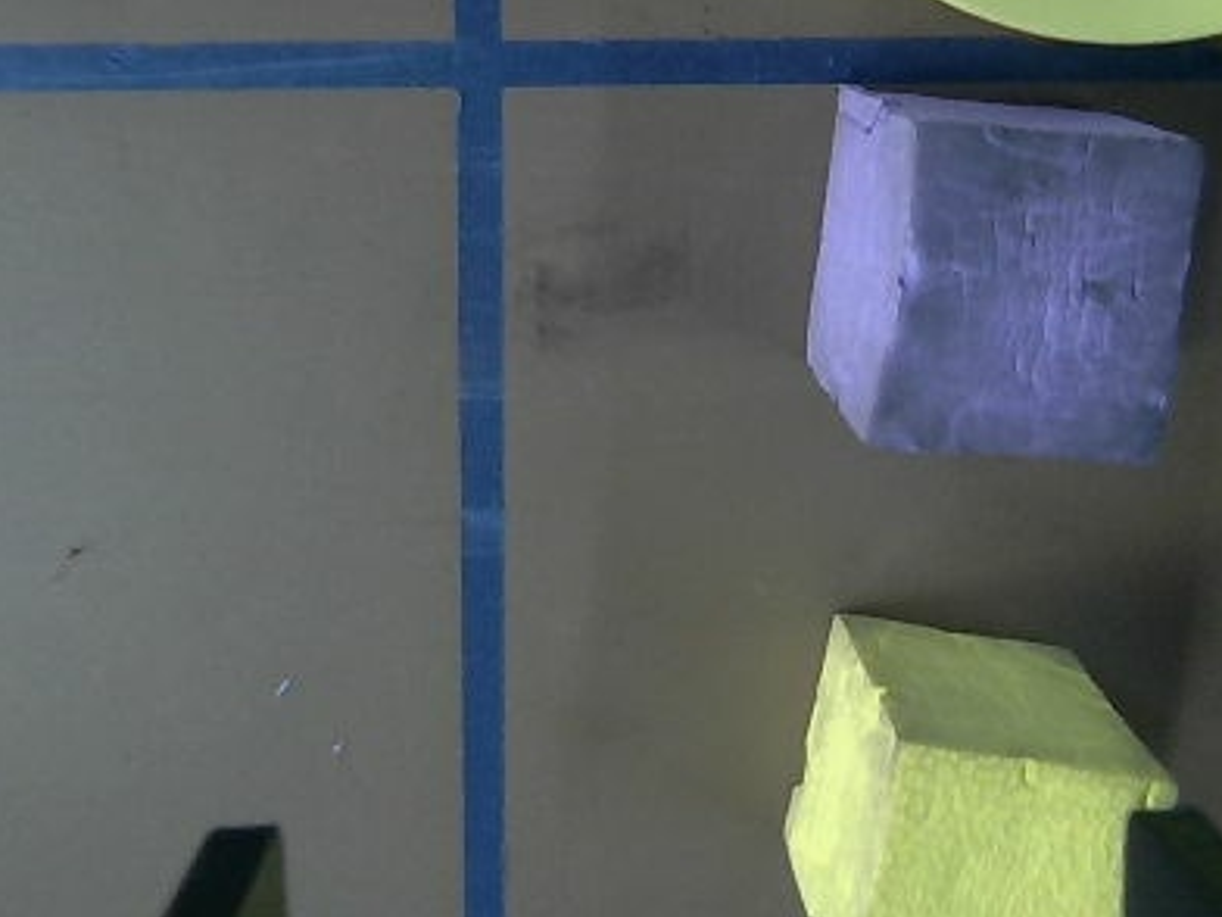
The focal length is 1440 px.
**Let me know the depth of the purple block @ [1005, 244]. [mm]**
Approx. 267 mm

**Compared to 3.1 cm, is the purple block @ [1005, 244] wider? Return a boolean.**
True

